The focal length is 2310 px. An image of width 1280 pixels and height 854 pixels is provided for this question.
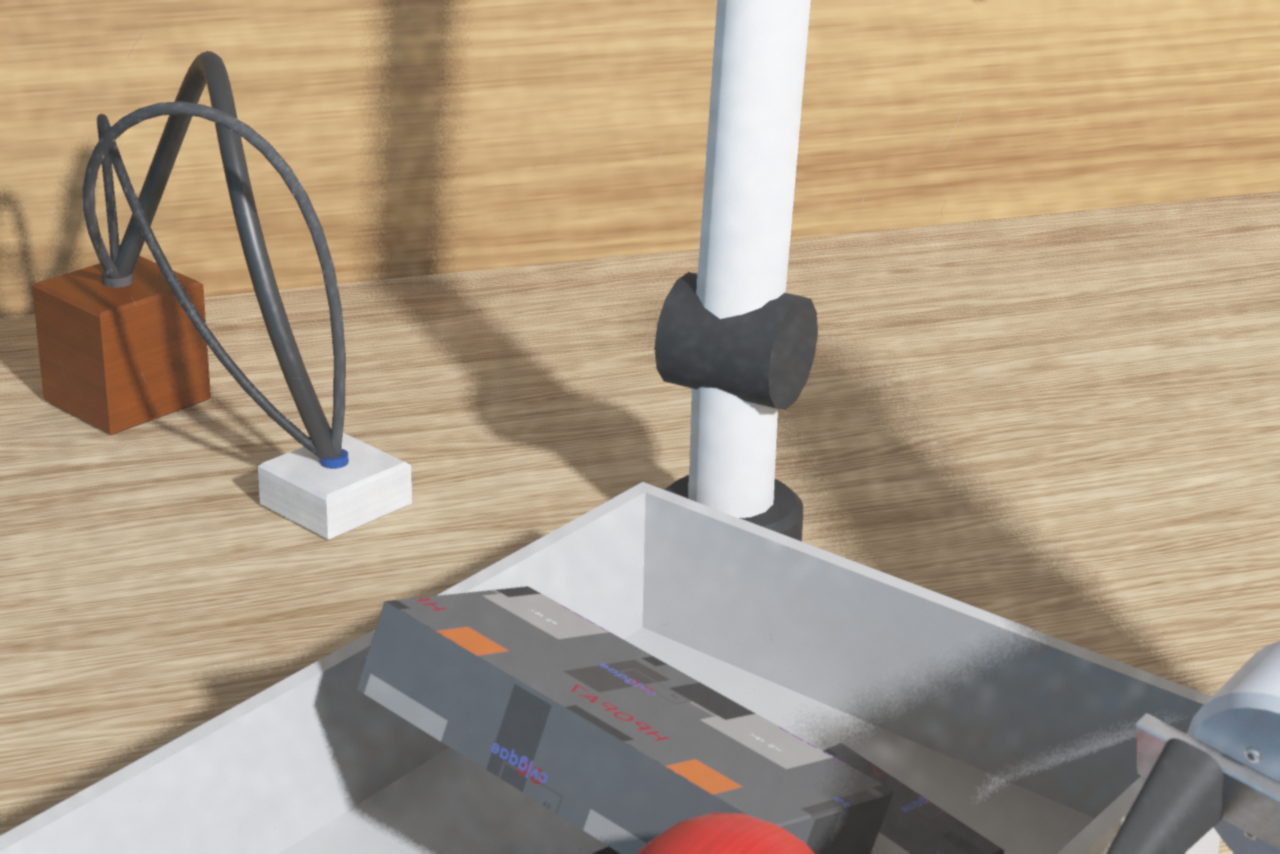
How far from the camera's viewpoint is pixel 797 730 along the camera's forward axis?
1.02 m

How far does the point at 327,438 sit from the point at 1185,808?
62.8cm

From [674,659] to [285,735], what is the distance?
22.3 centimetres

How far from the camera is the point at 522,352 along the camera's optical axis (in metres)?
1.39

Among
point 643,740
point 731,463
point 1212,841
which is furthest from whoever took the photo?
point 731,463

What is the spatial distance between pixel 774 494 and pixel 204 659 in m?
0.29

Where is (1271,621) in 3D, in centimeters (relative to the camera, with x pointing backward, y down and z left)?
(-111.7, 9.4, -30.6)

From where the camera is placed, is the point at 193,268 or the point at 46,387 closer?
the point at 46,387

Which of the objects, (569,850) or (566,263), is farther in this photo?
(566,263)

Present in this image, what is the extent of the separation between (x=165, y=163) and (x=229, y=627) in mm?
295

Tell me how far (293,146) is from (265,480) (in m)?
0.32

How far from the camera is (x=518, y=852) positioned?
93.2 centimetres

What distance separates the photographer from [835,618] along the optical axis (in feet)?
3.33

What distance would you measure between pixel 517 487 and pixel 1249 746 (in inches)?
24.74

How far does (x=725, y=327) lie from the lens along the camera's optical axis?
1084 millimetres

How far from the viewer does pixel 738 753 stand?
0.84 meters

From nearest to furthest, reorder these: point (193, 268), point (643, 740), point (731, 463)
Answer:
1. point (643, 740)
2. point (731, 463)
3. point (193, 268)

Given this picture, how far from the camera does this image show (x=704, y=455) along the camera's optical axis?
1120 millimetres

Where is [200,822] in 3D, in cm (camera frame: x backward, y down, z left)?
(-88.5, 15.2, 16.9)

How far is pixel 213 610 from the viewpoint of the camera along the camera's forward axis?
1107 mm

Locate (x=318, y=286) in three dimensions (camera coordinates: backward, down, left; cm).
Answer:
(-148.1, -9.0, 20.6)

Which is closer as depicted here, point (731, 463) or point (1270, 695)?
point (1270, 695)

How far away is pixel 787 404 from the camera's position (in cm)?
110.5
